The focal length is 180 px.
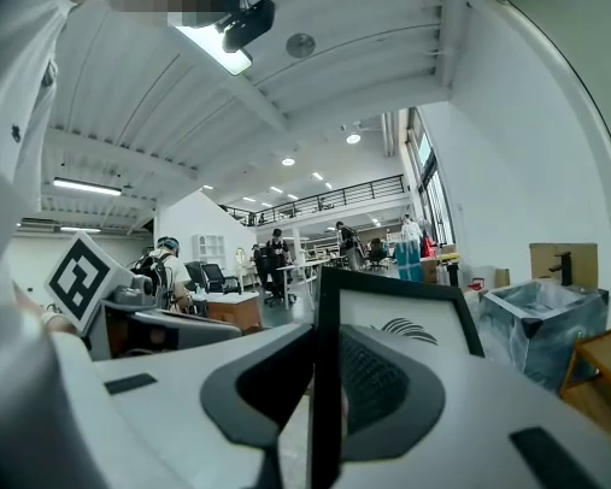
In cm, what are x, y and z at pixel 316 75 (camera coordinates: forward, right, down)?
(137.2, 5.2, -165.7)

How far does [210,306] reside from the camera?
2.252m

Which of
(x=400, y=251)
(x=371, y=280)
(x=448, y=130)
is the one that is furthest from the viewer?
(x=400, y=251)

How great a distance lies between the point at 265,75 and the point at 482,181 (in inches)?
91.44

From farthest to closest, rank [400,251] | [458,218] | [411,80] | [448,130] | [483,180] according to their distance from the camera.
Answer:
[400,251], [458,218], [448,130], [411,80], [483,180]

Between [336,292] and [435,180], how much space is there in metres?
4.719

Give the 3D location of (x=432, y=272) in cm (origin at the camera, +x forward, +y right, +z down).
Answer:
(264.8, 216.1, 51.3)

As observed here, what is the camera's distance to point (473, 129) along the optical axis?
1.072 metres

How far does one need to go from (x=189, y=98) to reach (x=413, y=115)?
5304 mm

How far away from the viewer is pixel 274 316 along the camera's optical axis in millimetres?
2842

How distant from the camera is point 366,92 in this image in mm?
1538

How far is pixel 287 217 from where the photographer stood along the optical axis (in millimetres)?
6306

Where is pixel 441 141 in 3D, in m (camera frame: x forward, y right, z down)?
(1.899, 1.889, -1.470)

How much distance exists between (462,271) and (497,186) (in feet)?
3.004

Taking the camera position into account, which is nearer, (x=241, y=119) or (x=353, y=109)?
(x=353, y=109)

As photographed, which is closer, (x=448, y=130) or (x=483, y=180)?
(x=483, y=180)

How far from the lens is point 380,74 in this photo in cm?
131.7

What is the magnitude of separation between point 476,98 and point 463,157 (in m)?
0.752

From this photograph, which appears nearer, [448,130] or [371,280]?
[371,280]

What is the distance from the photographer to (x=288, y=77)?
1.382 m

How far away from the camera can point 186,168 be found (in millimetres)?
2617

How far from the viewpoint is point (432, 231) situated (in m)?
4.336

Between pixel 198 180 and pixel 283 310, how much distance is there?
2.663 meters
